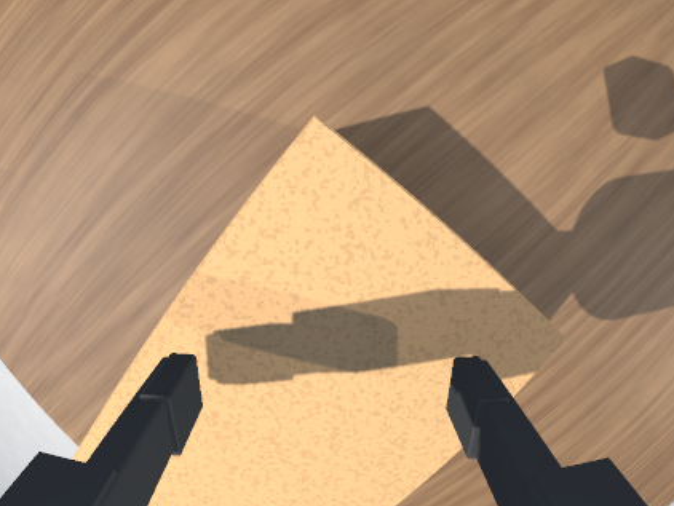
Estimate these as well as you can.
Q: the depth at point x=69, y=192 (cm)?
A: I'd say 19.7 cm.
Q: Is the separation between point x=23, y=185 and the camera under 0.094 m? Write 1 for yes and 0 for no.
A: 0
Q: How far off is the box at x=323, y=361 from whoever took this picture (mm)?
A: 142 mm.
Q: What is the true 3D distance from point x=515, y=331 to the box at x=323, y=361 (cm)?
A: I get 7.0 cm.
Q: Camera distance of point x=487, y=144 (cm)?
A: Looks like 19.9 cm.
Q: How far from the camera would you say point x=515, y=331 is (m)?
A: Roughly 0.142 m.
